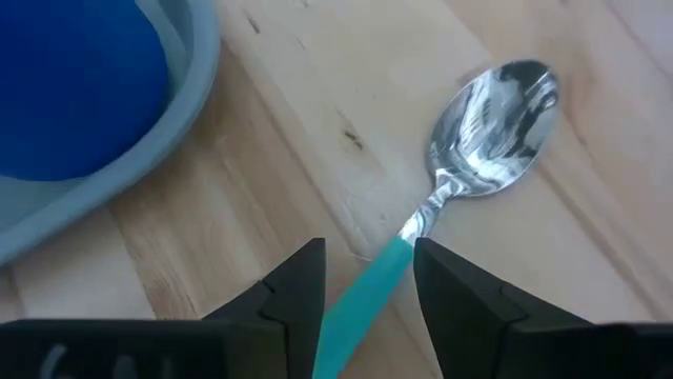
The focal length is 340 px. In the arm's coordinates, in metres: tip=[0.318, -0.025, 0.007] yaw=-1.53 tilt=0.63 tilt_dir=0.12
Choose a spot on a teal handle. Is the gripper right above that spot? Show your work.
Teal handle: pixel (370, 276)
Spot straight below the gripper: (368, 256)
Error right in the picture ~ 0.001 m
Error up in the picture ~ -0.008 m
Picture right, in the arm's axes = (cos(yaw), sin(yaw)) = (cos(-1.53), sin(-1.53)) = (0.041, -0.999)
Picture up, in the arm's axes = (-sin(yaw), cos(yaw)) = (0.999, 0.041)
Move = error right * picture right + error up * picture up = 0.001 * (0.041, -0.999) + (-0.008) * (0.999, 0.041) = (-0.008, -0.001) m
Target = tip + move = (0.318, -0.025) + (-0.008, -0.001) = (0.310, -0.026) m
Length of the move = sqrt((-0.008)**2 + (-0.001)**2) = 0.008 m
Lined up (within 0.02 m)? 0.008 < 0.02, so yes
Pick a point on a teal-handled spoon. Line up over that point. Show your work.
Teal-handled spoon: pixel (493, 125)
Spot straight below the gripper: (368, 256)
Error right in the picture ~ 0.051 m
Error up in the picture ~ 0.050 m
Picture right, in the arm's axes = (cos(yaw), sin(yaw)) = (cos(-1.53), sin(-1.53)) = (0.041, -0.999)
Picture up, in the arm's axes = (-sin(yaw), cos(yaw)) = (0.999, 0.041)
Move = error right * picture right + error up * picture up = 0.051 * (0.041, -0.999) + 0.050 * (0.999, 0.041) = (0.052, -0.049) m
Target = tip + move = (0.318, -0.025) + (0.052, -0.049) = (0.370, -0.074) m
Length of the move = sqrt(0.052**2 + (-0.049)**2) = 0.071 m
Lined up already (within 0.02 m)? 0.071 >= 0.02, so no
